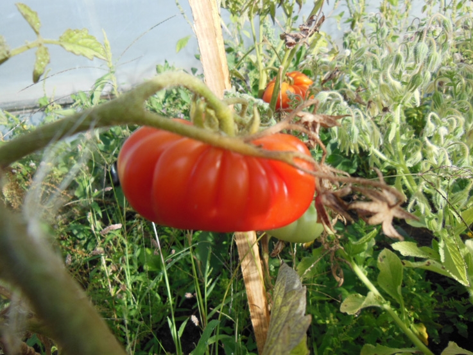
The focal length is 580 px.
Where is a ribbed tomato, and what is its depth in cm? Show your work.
Pixel: (212, 183)
Opposite edges: (119, 171), (312, 194)
Apparent size = √((312 - 119)² + (194 - 171)²) = 194 px
Physical size ≈ 10.9 cm
Depth = focal length · physical size / apparent size = 580 · 10.9 / 194 = 32.6 cm
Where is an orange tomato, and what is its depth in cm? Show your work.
Pixel: (289, 86)
Opposite edges: (264, 101), (310, 78)
Apparent size = √((310 - 264)² + (101 - 78)²) = 51 px
Physical size ≈ 7.0 cm
Depth = focal length · physical size / apparent size = 580 · 7.0 / 51 = 79.6 cm
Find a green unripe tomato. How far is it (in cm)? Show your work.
Pixel: (300, 228)
Opposite edges: (271, 236), (321, 223)
Apparent size = √((321 - 271)² + (236 - 223)²) = 52 px
Physical size ≈ 3.8 cm
Depth = focal length · physical size / apparent size = 580 · 3.8 / 52 = 42.4 cm
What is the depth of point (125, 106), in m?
0.287
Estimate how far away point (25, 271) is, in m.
0.248
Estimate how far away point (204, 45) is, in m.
0.477
